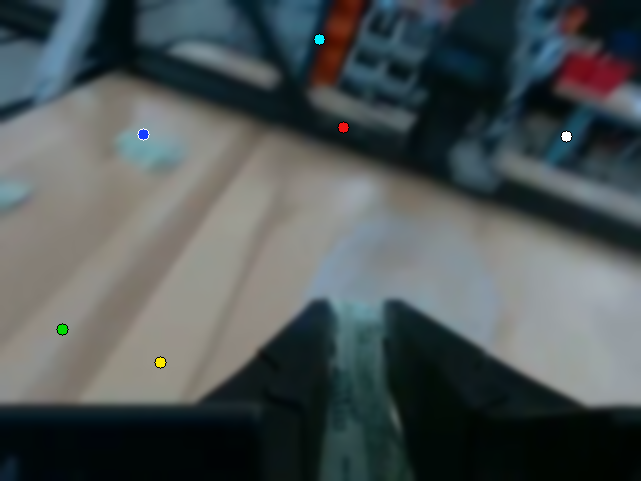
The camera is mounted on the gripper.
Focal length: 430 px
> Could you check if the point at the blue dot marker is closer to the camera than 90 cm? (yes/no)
Yes
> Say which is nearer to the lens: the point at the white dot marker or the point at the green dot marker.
point at the green dot marker
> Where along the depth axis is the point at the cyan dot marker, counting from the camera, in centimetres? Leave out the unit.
220.7
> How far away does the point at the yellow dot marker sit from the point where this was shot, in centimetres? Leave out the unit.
21.9
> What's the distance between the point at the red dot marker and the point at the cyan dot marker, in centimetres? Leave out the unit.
195.1
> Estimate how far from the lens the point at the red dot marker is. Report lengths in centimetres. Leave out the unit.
47.9
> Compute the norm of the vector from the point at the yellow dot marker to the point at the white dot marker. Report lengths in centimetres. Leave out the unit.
245.8
